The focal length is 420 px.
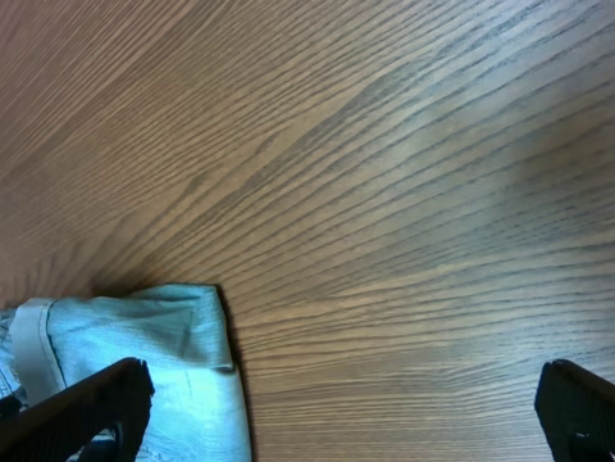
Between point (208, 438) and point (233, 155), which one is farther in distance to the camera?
point (208, 438)

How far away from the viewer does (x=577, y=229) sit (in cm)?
21.2

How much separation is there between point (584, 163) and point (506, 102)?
0.051m

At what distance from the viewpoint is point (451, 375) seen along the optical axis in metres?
0.278

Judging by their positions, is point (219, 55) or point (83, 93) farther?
point (83, 93)

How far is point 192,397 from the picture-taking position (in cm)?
36.1

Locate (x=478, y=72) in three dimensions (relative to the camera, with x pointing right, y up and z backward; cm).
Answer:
(9.0, 8.3, -21.1)

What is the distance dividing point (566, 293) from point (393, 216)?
0.109 metres

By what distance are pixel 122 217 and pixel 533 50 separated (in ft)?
1.122

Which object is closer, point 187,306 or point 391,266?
point 391,266

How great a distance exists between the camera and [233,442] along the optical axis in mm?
377

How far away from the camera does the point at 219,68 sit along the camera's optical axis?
28.5 cm

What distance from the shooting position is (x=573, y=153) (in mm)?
202

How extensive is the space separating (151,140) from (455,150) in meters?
0.233

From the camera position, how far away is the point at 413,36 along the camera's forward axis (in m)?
0.221

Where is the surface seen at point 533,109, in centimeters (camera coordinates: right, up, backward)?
(11.7, 6.3, -20.4)

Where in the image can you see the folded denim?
(128,350)

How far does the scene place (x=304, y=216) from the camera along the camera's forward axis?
0.959 ft
